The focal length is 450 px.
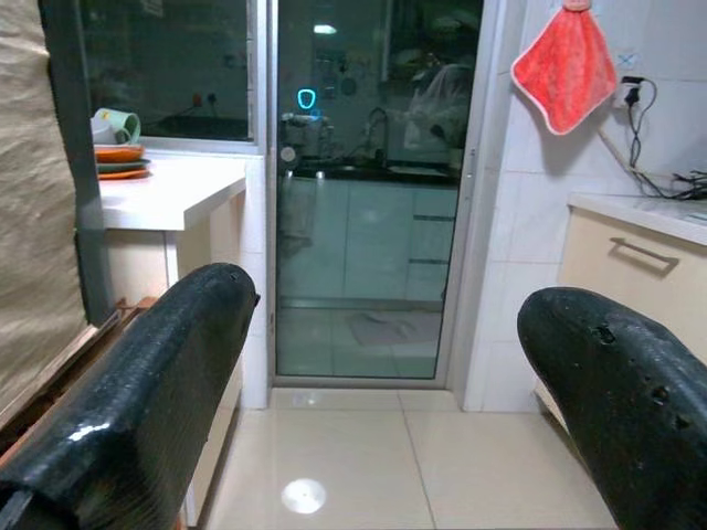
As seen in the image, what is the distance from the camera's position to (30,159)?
446 mm

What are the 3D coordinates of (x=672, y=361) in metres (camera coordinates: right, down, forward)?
(0.048, 0.014, 0.065)

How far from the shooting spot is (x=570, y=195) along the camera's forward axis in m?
1.127

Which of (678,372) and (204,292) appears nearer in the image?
(678,372)

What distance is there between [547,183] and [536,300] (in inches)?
44.79

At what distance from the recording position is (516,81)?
103.4 centimetres

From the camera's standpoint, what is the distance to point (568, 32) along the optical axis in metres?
0.979

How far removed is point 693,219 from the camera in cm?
87.8

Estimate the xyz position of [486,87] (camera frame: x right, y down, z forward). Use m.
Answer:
(0.351, -0.449, 1.133)

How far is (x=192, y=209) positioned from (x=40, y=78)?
1.089 feet

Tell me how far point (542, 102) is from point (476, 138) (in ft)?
0.643

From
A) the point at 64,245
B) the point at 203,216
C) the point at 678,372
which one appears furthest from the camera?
the point at 203,216

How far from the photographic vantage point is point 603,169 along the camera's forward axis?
1.099 meters

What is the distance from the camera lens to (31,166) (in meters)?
0.447

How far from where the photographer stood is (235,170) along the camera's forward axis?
3.766 ft

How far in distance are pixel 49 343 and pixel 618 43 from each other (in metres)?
1.213

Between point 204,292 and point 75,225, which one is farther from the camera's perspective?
point 75,225

